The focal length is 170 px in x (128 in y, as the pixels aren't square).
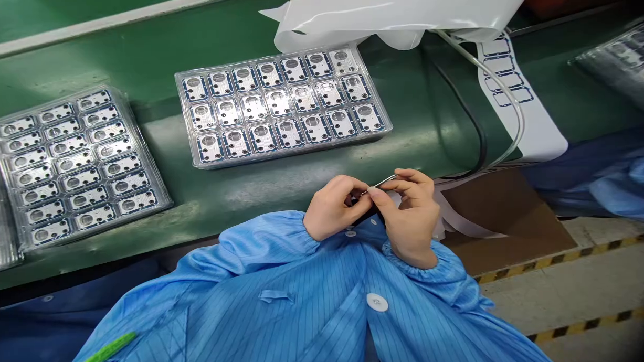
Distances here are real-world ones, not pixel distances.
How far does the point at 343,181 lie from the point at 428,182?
115 mm

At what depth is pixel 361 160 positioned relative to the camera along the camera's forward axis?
0.30m

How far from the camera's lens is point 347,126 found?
0.28 m

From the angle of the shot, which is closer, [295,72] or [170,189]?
[170,189]

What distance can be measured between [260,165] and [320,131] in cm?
12.4

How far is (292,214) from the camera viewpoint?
24.9cm

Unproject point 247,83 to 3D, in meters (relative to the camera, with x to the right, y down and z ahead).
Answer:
(-0.129, -0.224, 0.271)

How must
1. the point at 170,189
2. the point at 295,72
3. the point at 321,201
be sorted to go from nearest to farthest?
the point at 321,201 < the point at 170,189 < the point at 295,72

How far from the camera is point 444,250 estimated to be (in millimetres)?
280

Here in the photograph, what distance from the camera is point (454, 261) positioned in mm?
256

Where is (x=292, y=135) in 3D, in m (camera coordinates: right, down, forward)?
(-0.048, -0.097, 0.267)

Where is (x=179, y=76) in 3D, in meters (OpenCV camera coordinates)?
(-0.243, -0.236, 0.252)

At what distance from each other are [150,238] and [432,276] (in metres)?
0.43

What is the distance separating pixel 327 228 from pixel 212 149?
23.9 cm

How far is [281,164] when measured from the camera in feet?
0.93

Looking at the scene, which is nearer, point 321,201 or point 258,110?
point 321,201

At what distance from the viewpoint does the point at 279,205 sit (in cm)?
27.8

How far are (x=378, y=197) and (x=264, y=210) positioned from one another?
0.592ft

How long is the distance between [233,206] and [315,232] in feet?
0.50

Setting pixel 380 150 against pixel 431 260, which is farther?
pixel 380 150

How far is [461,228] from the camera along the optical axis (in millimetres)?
800

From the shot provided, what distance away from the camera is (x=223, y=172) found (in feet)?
0.88

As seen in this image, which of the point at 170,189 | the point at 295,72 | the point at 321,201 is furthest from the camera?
the point at 295,72
